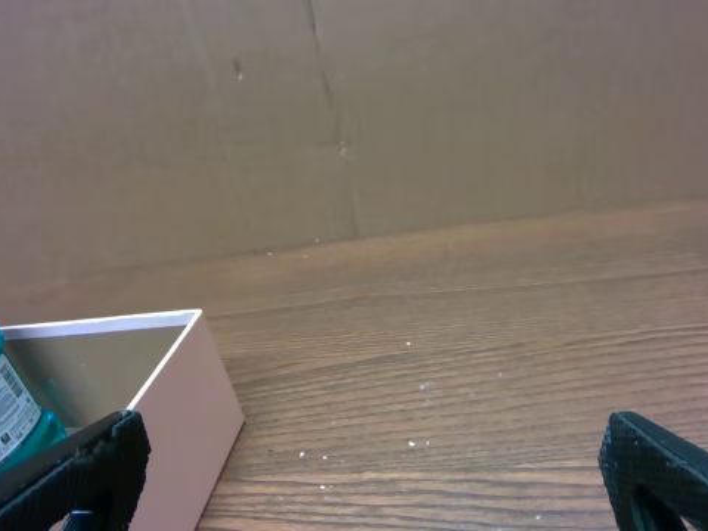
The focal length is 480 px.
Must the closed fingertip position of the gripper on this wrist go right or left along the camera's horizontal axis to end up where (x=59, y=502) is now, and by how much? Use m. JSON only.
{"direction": "left", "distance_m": 0.047}

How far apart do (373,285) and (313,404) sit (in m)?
0.180

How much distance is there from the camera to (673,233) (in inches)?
19.40

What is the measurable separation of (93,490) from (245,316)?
44.4 centimetres

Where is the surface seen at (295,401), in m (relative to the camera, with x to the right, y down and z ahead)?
(-0.046, 0.108, 0.381)

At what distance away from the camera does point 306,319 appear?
48.7 cm

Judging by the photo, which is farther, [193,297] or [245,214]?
[245,214]

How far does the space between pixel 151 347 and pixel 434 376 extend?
21.1 centimetres

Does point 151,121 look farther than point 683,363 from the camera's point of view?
Yes

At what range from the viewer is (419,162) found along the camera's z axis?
58.0cm

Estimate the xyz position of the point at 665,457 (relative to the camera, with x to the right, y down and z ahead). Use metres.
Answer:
(0.049, 0.030, 0.073)

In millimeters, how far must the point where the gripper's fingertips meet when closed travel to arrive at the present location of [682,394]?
308

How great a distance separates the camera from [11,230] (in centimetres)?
69.5

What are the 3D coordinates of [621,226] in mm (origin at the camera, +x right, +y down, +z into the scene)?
(302, -44, 527)

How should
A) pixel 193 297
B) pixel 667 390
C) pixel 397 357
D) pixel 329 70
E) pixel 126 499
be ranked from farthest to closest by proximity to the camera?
1. pixel 193 297
2. pixel 329 70
3. pixel 397 357
4. pixel 667 390
5. pixel 126 499

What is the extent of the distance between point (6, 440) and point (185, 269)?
0.355 m

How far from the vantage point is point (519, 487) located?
0.276 meters

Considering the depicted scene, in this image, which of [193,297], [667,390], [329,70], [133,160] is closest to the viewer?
[667,390]

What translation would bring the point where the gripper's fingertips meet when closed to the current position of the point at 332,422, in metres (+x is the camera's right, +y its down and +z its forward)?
(-0.018, 0.081, 0.259)

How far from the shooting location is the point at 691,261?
0.442 m

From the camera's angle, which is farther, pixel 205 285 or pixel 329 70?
pixel 205 285

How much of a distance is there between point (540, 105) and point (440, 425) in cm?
38.6

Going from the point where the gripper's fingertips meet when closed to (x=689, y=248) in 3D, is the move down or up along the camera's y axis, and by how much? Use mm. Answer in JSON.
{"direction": "up", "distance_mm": 51}

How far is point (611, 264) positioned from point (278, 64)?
418mm

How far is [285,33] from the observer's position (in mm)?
528

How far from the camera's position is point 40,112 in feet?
1.986

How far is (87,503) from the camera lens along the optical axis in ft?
0.264
